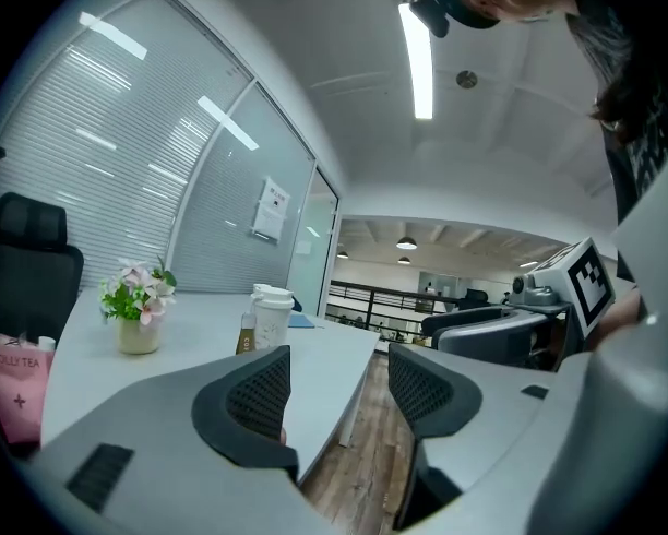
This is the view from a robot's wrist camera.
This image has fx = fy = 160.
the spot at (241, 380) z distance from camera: 5.4cm
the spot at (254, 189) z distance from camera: 116.8cm
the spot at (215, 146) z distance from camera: 79.0cm
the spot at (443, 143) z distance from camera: 229.0cm
